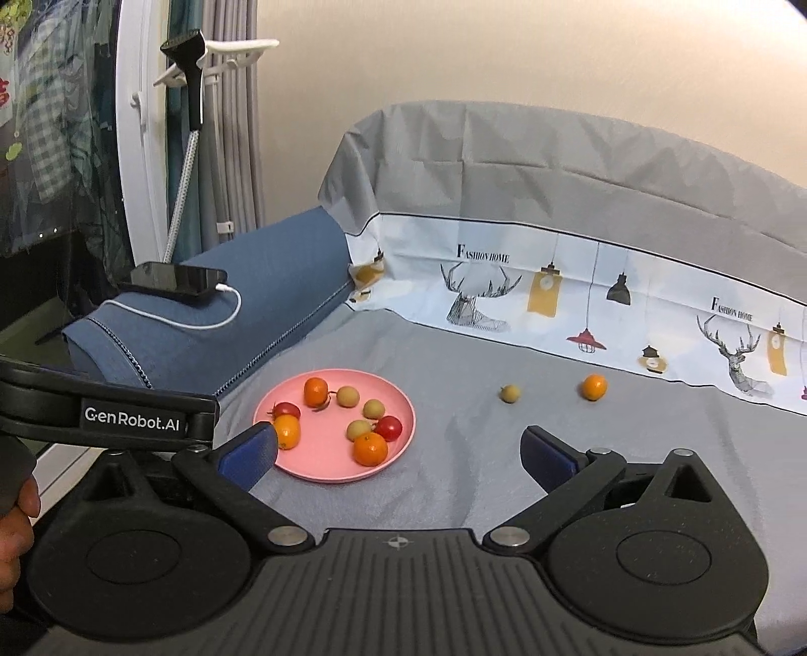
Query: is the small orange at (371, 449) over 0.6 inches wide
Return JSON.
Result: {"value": true}
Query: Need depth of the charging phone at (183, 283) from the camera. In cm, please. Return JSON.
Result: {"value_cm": 42.5}
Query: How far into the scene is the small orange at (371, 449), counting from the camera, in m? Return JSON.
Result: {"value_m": 0.399}
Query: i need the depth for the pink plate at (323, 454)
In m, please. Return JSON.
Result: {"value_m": 0.417}
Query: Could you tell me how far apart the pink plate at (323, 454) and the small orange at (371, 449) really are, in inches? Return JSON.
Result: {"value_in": 2.4}
